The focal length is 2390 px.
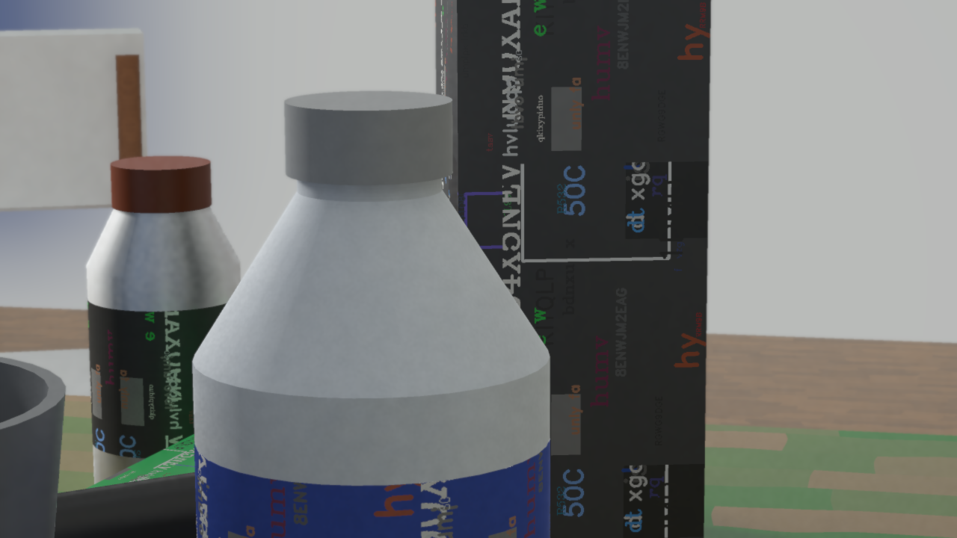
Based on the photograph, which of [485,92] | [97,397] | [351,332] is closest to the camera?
[351,332]

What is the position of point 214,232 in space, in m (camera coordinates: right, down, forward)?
(-0.079, -0.011, 0.716)

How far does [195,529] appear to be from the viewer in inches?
19.41

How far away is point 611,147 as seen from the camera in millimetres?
578

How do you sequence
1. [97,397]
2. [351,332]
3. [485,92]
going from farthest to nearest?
1. [97,397]
2. [485,92]
3. [351,332]

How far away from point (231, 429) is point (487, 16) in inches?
7.26

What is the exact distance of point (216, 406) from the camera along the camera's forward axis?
0.417 metres

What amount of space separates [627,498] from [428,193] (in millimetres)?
193

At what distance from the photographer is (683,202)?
0.582 meters

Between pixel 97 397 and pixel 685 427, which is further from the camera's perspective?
pixel 97 397

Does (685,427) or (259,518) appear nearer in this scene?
(259,518)

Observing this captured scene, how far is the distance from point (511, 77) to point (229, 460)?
184 mm

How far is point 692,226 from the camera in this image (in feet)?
1.914

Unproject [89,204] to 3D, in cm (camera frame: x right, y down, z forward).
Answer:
(-46.8, -7.8, 287.6)

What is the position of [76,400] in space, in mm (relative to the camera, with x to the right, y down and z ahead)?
(-142, 46, 846)

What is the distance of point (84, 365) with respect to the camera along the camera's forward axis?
283.3 centimetres

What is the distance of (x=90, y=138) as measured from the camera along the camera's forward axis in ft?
9.390

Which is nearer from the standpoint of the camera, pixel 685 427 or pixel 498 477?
pixel 498 477

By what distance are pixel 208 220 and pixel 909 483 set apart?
229 mm

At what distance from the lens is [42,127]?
284.9 cm

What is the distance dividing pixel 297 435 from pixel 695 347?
20.1 cm

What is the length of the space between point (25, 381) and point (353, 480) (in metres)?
0.069

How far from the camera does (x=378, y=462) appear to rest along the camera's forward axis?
0.405 metres
